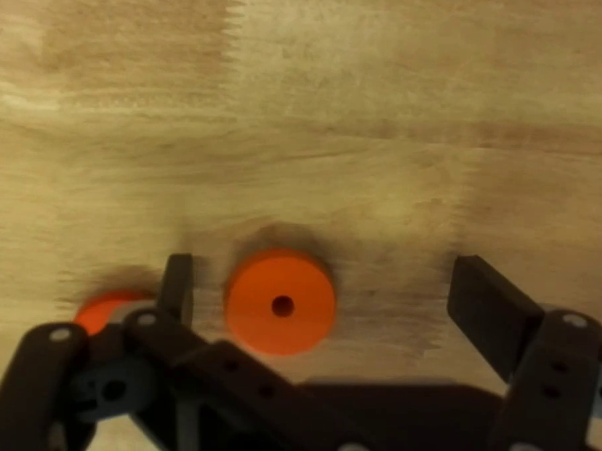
In reality, the disk is 36 mm wide.
The distance between the lens and the disk is 158 mm.
